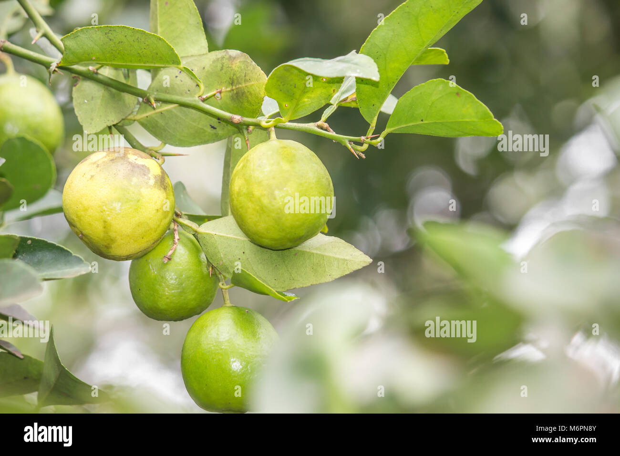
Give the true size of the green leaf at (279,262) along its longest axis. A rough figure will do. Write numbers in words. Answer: Seven centimetres
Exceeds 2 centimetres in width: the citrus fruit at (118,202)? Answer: Yes
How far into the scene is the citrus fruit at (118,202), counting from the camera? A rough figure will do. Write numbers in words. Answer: Thirty-one centimetres
